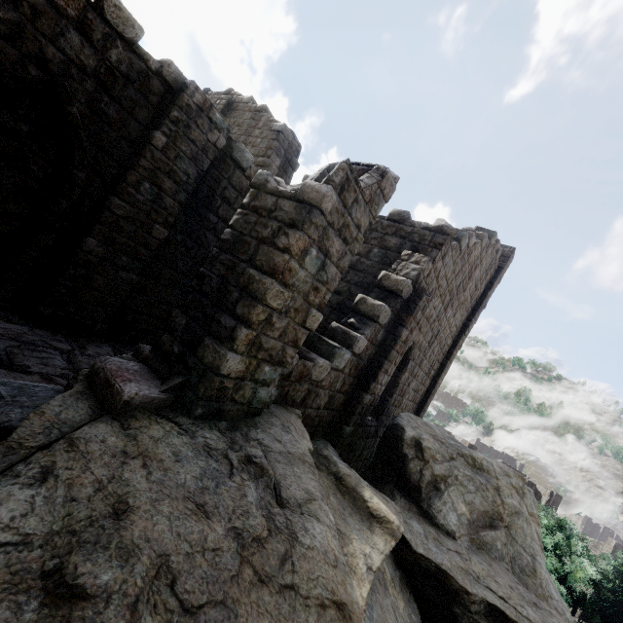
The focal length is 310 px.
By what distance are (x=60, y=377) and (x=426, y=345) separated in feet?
37.8

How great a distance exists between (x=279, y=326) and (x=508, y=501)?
30.3 feet

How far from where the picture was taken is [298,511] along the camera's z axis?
299 cm

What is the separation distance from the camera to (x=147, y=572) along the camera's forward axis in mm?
1836

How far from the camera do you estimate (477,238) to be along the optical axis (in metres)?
12.1

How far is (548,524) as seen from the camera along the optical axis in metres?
23.9

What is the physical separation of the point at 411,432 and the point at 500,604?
3.31 meters

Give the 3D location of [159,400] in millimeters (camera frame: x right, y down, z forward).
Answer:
(-1719, 1005, 3516)

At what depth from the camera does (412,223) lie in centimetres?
948

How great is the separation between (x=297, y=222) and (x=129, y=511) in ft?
10.4

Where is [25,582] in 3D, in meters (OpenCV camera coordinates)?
(-1.44, 1.36, 1.57)

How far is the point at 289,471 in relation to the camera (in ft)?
11.9

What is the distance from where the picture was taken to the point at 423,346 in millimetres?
12320

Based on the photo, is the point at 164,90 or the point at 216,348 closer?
the point at 216,348

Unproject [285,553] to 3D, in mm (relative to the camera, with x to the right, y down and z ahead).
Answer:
(-204, 1917, 2469)

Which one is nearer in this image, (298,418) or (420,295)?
(298,418)

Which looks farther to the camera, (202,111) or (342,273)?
(202,111)

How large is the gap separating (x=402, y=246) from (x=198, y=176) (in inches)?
234

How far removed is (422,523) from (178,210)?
29.5 feet

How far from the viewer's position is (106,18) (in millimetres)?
5559

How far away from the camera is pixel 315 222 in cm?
384

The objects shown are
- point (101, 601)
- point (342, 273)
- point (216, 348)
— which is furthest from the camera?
point (342, 273)

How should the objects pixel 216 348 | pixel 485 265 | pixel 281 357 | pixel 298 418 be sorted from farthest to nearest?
pixel 485 265, pixel 298 418, pixel 281 357, pixel 216 348
